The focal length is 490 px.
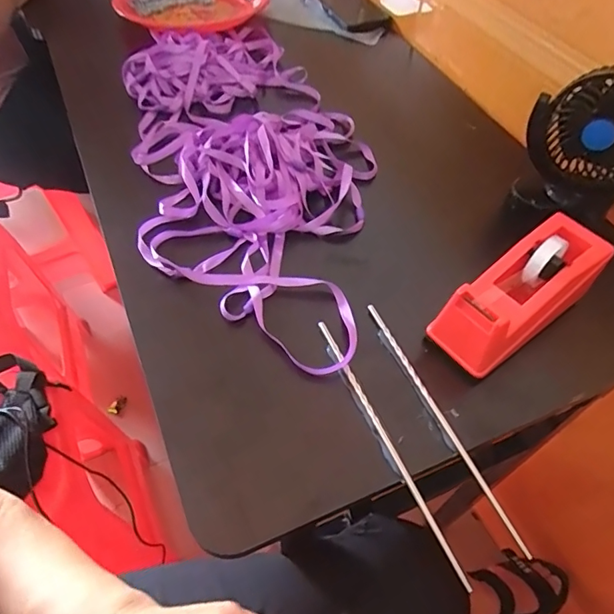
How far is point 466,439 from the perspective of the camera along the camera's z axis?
37.2 cm

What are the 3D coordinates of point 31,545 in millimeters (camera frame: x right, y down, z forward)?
(-183, 159, 317)

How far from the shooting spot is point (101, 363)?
1258 mm

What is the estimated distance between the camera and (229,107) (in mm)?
652

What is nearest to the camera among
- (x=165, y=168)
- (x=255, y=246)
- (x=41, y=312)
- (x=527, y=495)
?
(x=255, y=246)

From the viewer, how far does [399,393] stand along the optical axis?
1.305ft

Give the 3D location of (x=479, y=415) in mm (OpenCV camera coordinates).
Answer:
(137, 86, 390)

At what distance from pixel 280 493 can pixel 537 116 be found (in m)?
0.43

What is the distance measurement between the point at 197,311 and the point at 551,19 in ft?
1.71

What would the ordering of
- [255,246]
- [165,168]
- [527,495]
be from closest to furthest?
1. [255,246]
2. [165,168]
3. [527,495]

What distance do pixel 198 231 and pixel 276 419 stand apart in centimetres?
21.9

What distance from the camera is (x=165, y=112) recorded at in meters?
0.63

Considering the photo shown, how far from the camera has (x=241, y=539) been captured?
0.32 meters

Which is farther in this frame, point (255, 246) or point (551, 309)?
point (255, 246)

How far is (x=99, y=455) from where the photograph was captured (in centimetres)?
113.9

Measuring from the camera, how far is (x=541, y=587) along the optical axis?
79.6cm

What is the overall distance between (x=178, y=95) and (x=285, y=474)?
0.51 meters

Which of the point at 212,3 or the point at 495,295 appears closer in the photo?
the point at 495,295

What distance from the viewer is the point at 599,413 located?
0.66 meters

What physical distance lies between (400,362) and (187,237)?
24.6cm

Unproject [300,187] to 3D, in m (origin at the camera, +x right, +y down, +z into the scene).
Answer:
(-0.007, -0.124, 0.517)

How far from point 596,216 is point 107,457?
1102 mm

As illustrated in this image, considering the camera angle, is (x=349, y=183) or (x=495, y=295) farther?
(x=349, y=183)
